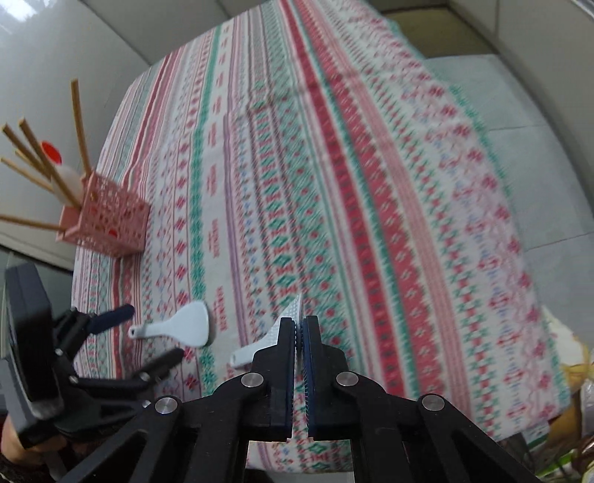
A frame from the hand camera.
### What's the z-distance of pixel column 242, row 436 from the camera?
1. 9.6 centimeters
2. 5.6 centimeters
2

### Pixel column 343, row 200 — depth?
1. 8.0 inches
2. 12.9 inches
1

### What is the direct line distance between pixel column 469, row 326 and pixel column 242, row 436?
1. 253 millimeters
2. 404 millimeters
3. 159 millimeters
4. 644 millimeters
3

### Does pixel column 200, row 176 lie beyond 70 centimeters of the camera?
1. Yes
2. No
2

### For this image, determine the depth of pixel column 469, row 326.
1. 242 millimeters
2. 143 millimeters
2

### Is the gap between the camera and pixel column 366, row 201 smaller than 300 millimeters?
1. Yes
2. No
1

